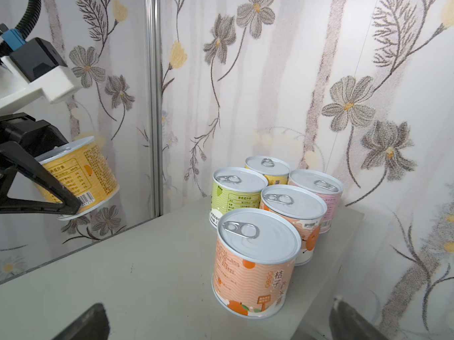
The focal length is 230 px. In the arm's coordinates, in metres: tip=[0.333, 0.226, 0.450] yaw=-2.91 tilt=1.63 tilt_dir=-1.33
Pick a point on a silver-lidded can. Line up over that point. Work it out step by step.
Silver-lidded can: at (257, 239)
Where the gripper would land: below the picture
Offset right in the picture ≈ 0.040 m
Offset up in the picture ≈ 0.099 m
Picture right, in the arm's axes = (cos(yaw), sin(yaw)) = (cos(-2.91), sin(-2.91)) = (-0.973, -0.230)
Picture up, in the arm's axes = (-sin(yaw), cos(yaw)) = (0.230, -0.973)
Move = offset right × picture right + offset up × picture up = 0.040 × (-0.973, -0.230) + 0.099 × (0.230, -0.973) = (-0.016, -0.106) m
Target = tip + move = (0.333, 0.226) + (-0.016, -0.106) = (0.317, 0.120) m
Distance to move = √((-0.016)² + (-0.106)²) = 0.107 m
Lined up before the move (within 0.02 m)? 0.107 ≥ 0.02, so no
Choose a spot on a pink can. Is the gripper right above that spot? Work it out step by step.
Pink can: at (315, 181)
Where the gripper would land: below the picture
Offset right in the picture ≈ 0.145 m
Offset up in the picture ≈ 0.234 m
Picture right, in the arm's axes = (cos(yaw), sin(yaw)) = (cos(-2.91), sin(-2.91)) = (-0.973, -0.230)
Picture up, in the arm's axes = (-sin(yaw), cos(yaw)) = (0.230, -0.973)
Move = offset right × picture right + offset up × picture up = 0.145 × (-0.973, -0.230) + 0.234 × (0.230, -0.973) = (-0.087, -0.261) m
Target = tip + move = (0.333, 0.226) + (-0.087, -0.261) = (0.246, -0.035) m
Distance to move = √((-0.087)² + (-0.261)²) = 0.275 m
Lined up (within 0.02 m)? 0.275 ≥ 0.02, so no
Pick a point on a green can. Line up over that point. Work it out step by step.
Green can: at (239, 184)
Where the gripper would land: below the picture
Offset right in the picture ≈ 0.034 m
Offset up in the picture ≈ 0.204 m
Picture right, in the arm's axes = (cos(yaw), sin(yaw)) = (cos(-2.91), sin(-2.91)) = (-0.973, -0.230)
Picture up, in the arm's axes = (-sin(yaw), cos(yaw)) = (0.230, -0.973)
Move = offset right × picture right + offset up × picture up = 0.034 × (-0.973, -0.230) + 0.204 × (0.230, -0.973) = (0.014, -0.206) m
Target = tip + move = (0.333, 0.226) + (0.014, -0.206) = (0.347, 0.020) m
Distance to move = √(0.014² + (-0.206)²) = 0.206 m
Lined up before the move (within 0.02 m)? 0.206 ≥ 0.02, so no
